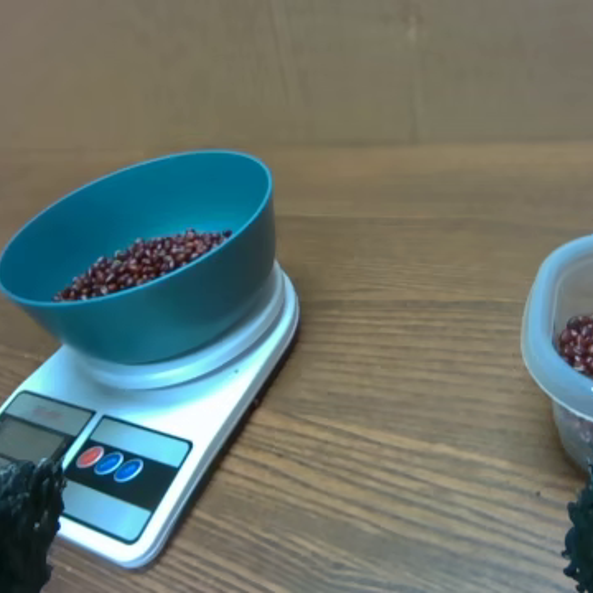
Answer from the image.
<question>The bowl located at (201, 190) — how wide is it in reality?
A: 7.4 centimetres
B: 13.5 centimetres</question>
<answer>B</answer>
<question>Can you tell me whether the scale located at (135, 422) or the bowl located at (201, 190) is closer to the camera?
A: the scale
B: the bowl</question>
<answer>A</answer>
